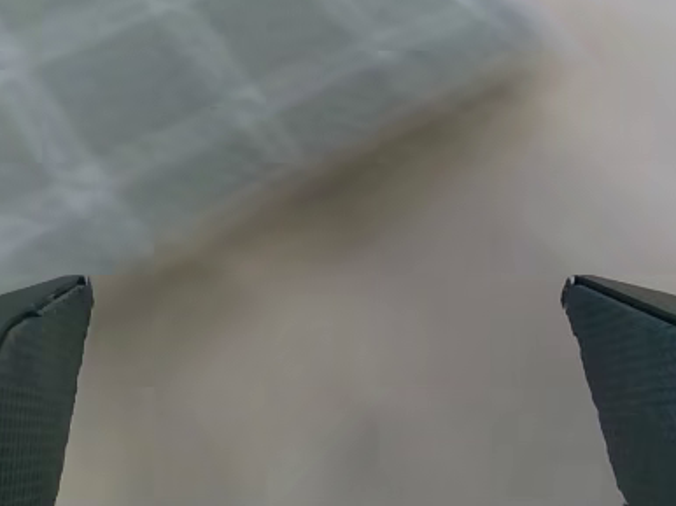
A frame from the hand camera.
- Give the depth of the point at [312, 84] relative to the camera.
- 150 mm
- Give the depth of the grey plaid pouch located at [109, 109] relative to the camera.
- 141 mm
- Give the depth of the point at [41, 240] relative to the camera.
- 126 mm
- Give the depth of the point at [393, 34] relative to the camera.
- 159 mm
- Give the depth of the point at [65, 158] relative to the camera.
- 135 mm
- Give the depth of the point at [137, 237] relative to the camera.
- 129 mm
